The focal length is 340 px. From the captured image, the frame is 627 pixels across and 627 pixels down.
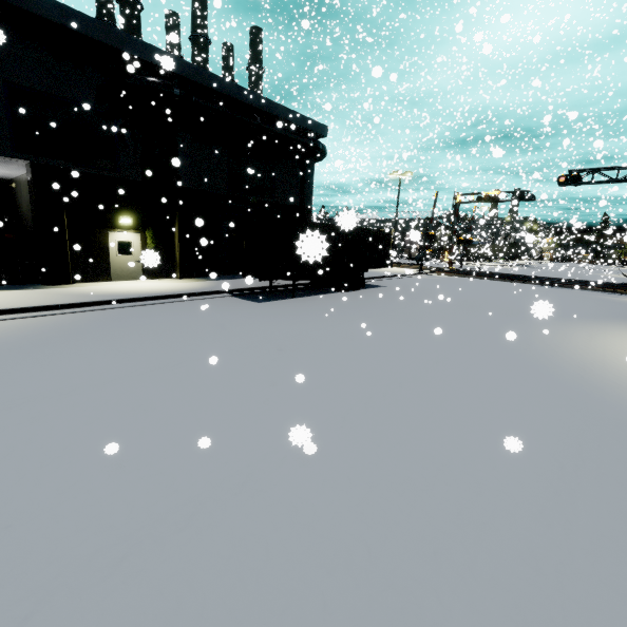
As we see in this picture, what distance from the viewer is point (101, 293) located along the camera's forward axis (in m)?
13.1

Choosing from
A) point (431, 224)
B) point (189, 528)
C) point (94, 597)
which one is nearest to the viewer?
point (94, 597)

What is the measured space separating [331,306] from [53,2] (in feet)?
50.5

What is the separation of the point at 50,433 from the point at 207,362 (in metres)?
3.14

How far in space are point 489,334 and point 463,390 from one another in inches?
215

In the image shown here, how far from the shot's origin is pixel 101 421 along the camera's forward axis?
15.8ft

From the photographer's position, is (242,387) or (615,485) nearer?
(615,485)

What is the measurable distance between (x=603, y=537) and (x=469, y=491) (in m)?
1.19

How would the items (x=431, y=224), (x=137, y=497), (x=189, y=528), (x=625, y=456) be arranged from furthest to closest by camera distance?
(x=431, y=224), (x=625, y=456), (x=137, y=497), (x=189, y=528)

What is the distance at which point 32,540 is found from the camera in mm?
2917

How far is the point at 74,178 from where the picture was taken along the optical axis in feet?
47.8

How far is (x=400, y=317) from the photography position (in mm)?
13131

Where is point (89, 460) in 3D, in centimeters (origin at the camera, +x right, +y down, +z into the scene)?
(-267, 176, 397)

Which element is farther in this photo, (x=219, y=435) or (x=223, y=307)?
(x=223, y=307)

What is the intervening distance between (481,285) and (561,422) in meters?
23.0

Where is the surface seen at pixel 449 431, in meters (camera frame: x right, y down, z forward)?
(2.04, 1.78, 5.14)

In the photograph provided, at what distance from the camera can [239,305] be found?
538 inches

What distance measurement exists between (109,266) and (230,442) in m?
15.2

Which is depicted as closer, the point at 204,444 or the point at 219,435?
the point at 204,444

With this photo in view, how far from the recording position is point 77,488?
353 cm

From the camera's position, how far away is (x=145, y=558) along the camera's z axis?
9.28ft

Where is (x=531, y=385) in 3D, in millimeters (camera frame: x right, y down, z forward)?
(4515, 1507, 7096)

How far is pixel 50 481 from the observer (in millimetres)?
3595
